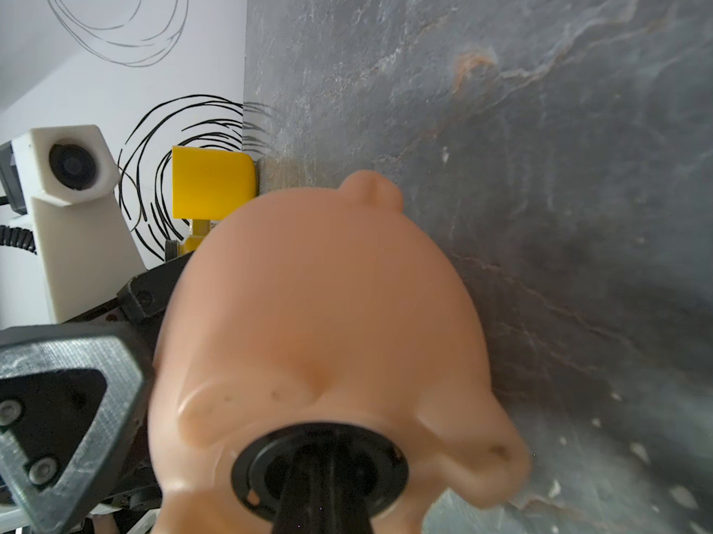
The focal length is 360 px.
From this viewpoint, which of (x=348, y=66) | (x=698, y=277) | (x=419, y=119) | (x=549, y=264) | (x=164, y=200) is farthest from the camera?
(x=164, y=200)

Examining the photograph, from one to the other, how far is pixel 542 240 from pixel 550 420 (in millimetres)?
47

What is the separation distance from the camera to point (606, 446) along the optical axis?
3.78 inches

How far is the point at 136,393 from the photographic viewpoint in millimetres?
89

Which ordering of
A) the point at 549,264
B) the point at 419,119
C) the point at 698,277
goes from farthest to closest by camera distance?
the point at 419,119, the point at 549,264, the point at 698,277

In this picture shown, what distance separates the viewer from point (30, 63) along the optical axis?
0.456 metres

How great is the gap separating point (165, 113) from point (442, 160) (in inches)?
21.83

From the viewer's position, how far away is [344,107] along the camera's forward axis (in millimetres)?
222

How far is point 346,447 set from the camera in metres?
0.082

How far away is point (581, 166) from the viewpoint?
100 mm

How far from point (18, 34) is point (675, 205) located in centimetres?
70.1

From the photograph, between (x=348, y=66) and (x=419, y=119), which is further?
(x=348, y=66)

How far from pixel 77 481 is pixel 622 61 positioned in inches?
7.14

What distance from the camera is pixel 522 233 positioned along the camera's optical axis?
0.116m

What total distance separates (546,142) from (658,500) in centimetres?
8.4

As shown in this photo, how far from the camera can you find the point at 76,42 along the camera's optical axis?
473 millimetres

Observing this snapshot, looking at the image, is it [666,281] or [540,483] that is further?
[540,483]

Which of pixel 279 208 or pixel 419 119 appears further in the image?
pixel 419 119

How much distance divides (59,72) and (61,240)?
499 mm

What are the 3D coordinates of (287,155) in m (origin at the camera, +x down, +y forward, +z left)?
(-0.096, 0.327, 0.064)

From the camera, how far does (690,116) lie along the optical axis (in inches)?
3.20

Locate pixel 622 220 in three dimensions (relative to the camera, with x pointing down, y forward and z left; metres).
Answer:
(-0.010, 0.092, -0.062)

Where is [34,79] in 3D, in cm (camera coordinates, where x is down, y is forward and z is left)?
(-24.8, 46.2, 45.5)
